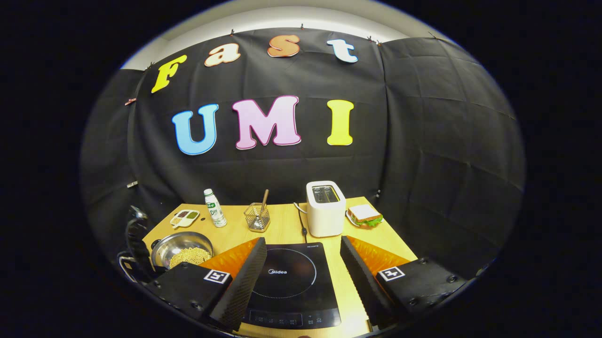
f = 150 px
Guess how far the cooktop near (289,281) is from the lens.
(a) 19 inches (b) 11 inches (c) 32 inches
-> b
Work out how far the sandwich near (365,214) is from the camera's viewpoint.
(a) 22 inches (b) 32 inches
-> a
For this image, determine the depth of the spot at pixel (281,206).
(a) 32 inches (b) 21 inches
-> a
What's the front-to-back distance from the spot at pixel (213,273) to the spot at pixel (331,158), relative to the camera?
(a) 19 inches (b) 34 inches
-> b
Of the two, the spot at pixel (286,59) and the spot at pixel (249,252), which is closest to the camera?
(a) the spot at pixel (286,59) (b) the spot at pixel (249,252)
-> b
